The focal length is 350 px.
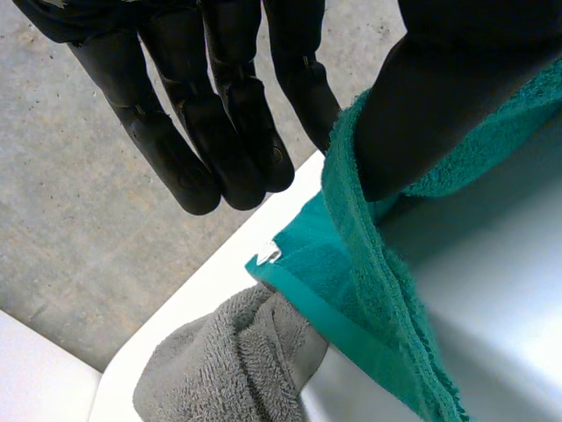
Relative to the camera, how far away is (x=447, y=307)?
200 mm

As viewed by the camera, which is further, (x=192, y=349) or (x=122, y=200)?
(x=122, y=200)

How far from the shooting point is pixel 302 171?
1.955 ft

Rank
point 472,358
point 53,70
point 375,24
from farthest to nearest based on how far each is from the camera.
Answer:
point 375,24 > point 53,70 > point 472,358

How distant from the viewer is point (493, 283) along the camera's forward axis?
0.630 feet

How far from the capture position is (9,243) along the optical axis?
50.3 centimetres

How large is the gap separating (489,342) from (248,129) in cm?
15.6

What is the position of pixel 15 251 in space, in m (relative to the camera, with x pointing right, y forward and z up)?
(-0.396, 0.507, -0.055)

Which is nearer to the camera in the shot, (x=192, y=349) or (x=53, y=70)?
(x=192, y=349)

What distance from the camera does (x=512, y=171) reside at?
242 mm

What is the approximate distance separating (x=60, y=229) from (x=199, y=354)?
1.440 ft

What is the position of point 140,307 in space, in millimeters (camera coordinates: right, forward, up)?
(-239, 583, -159)

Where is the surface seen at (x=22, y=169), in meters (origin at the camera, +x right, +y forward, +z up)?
(-0.372, 0.489, 0.064)

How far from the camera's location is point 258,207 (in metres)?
0.614

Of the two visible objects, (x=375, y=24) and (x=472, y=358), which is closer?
(x=472, y=358)

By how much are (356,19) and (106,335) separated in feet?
2.269

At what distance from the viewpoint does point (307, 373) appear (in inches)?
9.21

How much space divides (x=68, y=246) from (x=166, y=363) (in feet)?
1.240

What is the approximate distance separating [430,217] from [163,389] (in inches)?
8.64

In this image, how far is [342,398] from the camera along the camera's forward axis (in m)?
0.206

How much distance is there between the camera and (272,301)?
0.291 meters

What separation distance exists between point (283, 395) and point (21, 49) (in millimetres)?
545

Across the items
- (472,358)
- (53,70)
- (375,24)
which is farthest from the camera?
(375,24)
